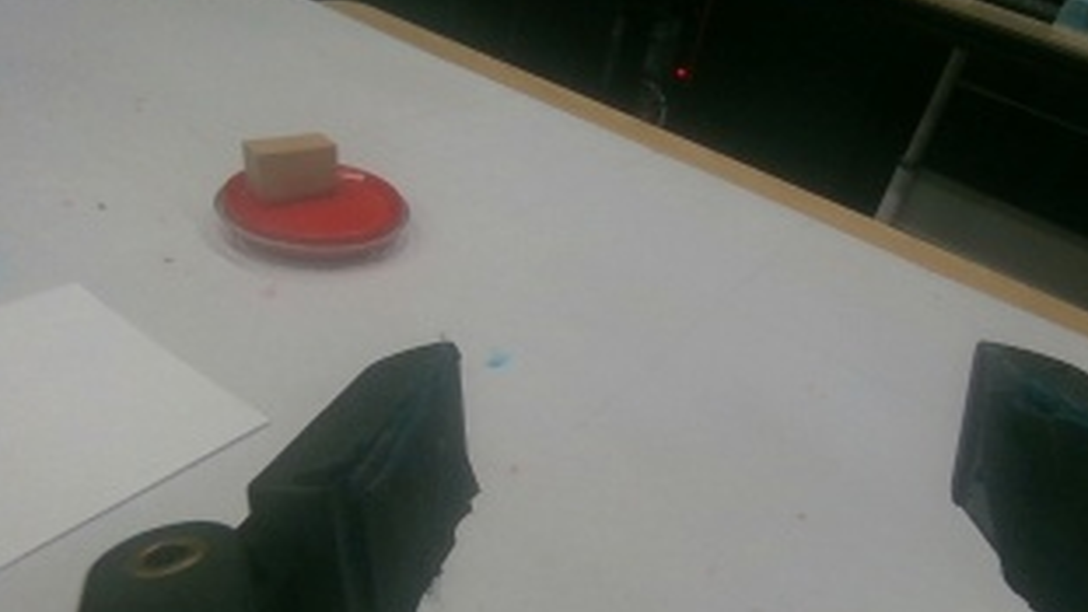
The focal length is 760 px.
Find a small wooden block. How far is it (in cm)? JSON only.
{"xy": [292, 162], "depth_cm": 32.1}
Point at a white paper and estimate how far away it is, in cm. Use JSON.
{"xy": [64, 414], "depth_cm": 22.9}
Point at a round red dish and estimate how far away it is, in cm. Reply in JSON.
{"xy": [341, 222], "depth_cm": 32.7}
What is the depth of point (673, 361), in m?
0.33
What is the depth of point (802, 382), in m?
0.34
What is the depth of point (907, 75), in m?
1.58
